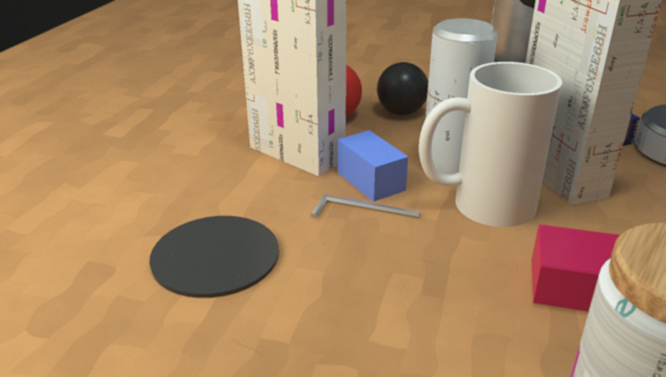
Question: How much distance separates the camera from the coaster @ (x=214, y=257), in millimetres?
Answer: Somewhere near 465 millimetres.

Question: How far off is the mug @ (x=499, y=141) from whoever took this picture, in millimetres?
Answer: Looks like 466 millimetres.

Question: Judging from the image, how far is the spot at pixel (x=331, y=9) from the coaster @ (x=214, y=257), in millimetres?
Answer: That's roughly 220 millimetres.

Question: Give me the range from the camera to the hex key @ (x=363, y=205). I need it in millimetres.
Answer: About 525 millimetres from the camera.

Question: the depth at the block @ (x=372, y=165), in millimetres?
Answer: 521 millimetres.

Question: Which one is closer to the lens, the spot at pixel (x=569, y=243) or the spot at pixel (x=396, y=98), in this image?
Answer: The spot at pixel (x=569, y=243) is the nearer one.

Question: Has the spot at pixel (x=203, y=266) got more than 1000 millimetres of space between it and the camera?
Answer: No

